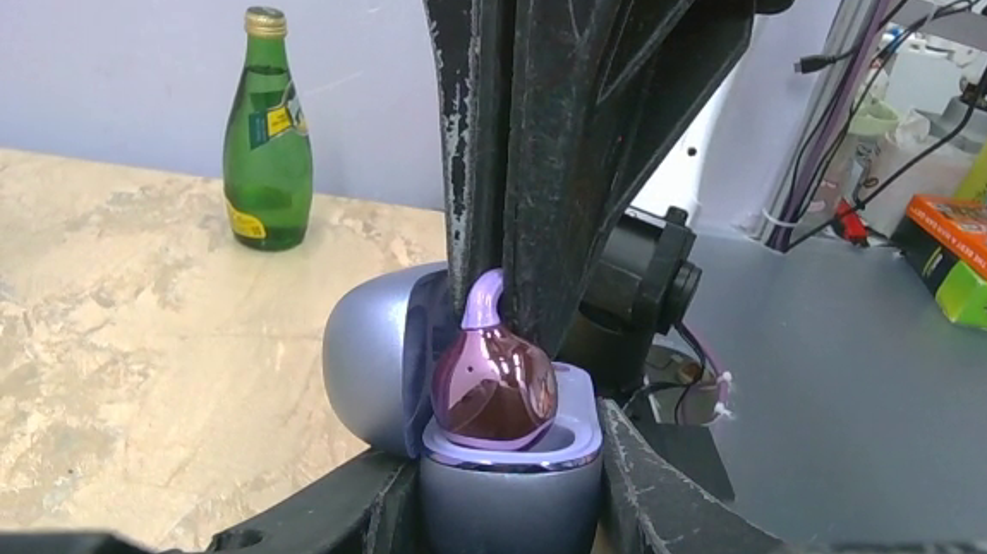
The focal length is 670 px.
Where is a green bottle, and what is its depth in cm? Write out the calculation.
Location: (268, 155)
Opposite edges: (267, 7), (267, 249)
Span in the image = 249 - 7 = 242 px
Actual span ≈ 18.7 cm
Distance from the camera = focal length · actual span / span in the image = 670 · 18.7 / 242 = 51.8 cm
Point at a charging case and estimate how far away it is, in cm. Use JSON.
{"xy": [508, 515], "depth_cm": 9.0}
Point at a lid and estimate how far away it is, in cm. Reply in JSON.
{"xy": [265, 21], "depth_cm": 47.2}
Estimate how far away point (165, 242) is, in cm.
53.8
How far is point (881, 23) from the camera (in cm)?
62.4
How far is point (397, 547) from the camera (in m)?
0.09
